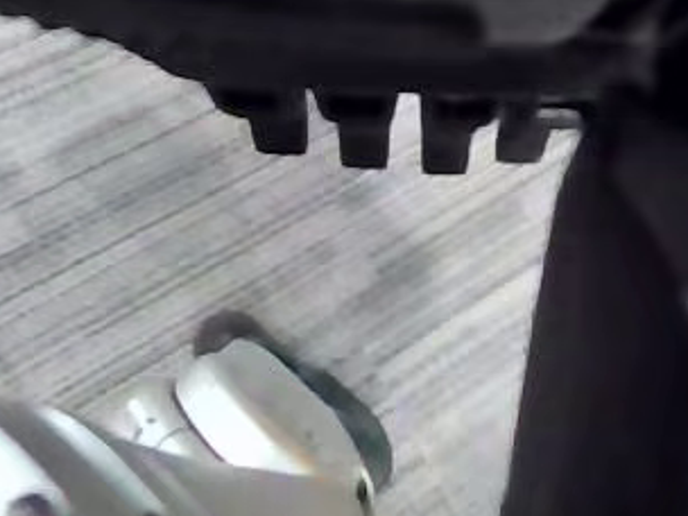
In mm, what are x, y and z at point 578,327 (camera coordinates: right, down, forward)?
(21, 6, 59)

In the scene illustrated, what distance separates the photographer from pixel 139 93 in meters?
0.63

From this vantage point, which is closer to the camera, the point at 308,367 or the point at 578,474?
the point at 578,474

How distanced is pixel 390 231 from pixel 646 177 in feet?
2.01

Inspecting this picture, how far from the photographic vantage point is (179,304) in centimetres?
64.4

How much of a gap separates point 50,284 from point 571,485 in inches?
24.92

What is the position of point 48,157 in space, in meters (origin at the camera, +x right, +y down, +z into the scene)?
(-0.256, -0.090, 0.624)

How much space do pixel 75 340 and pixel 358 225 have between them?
268mm

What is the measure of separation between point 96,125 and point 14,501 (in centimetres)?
60.1

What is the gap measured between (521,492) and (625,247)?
0.03 metres

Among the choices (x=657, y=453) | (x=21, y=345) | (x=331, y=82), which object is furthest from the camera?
(x=21, y=345)

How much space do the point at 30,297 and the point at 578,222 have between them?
0.64 m

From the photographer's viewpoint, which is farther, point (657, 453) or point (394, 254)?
point (394, 254)

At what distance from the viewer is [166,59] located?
73mm

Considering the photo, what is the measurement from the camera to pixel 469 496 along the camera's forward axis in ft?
2.26

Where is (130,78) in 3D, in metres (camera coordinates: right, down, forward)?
(-0.192, -0.164, 0.627)

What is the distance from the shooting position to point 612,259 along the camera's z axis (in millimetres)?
53

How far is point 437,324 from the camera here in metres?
0.67

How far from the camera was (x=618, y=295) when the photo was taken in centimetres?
5.3

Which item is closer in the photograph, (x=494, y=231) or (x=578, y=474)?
(x=578, y=474)

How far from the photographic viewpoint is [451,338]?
0.68 m

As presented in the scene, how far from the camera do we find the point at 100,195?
63.1 centimetres

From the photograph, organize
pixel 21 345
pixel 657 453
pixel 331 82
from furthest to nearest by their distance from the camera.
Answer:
pixel 21 345
pixel 331 82
pixel 657 453
